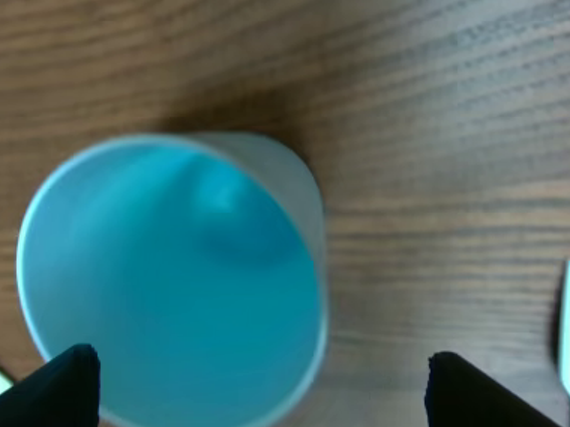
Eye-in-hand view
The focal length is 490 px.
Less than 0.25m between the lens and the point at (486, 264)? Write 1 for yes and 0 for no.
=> 1
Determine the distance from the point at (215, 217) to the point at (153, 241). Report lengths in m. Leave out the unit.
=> 0.032
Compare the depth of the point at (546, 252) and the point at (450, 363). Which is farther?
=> point at (546, 252)
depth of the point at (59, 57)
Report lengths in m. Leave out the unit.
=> 0.187
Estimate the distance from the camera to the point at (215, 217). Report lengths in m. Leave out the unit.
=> 0.189
